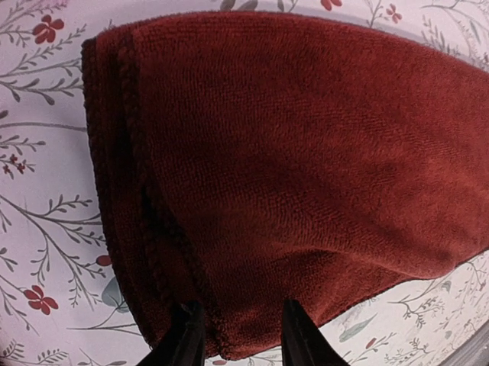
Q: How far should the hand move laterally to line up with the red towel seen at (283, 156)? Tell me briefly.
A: Best guess: 14 mm to the right.
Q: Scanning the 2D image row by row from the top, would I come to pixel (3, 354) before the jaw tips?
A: No.
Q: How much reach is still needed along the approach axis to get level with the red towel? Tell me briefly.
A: Approx. 26 mm.
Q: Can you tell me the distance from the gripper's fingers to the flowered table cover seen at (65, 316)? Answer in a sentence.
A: I estimate 92 mm.
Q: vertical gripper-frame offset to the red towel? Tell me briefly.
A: Looks like 54 mm up.
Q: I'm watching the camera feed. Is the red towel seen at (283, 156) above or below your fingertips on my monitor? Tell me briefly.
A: In the shot, the red towel seen at (283, 156) is above the fingertips.
